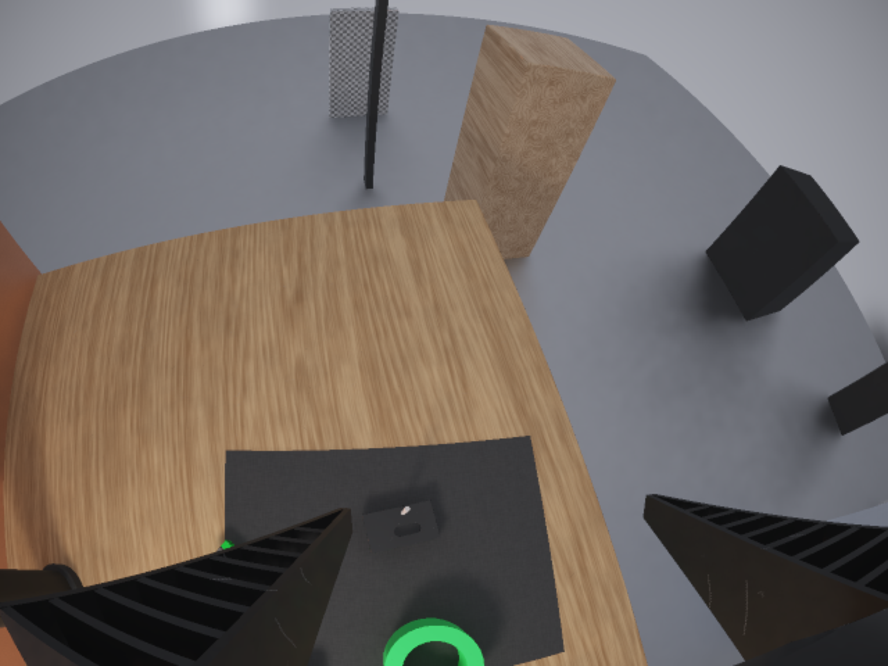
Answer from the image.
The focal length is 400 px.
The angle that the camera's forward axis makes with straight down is 31°.
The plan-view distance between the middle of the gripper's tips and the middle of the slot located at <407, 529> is 1 centimeter.
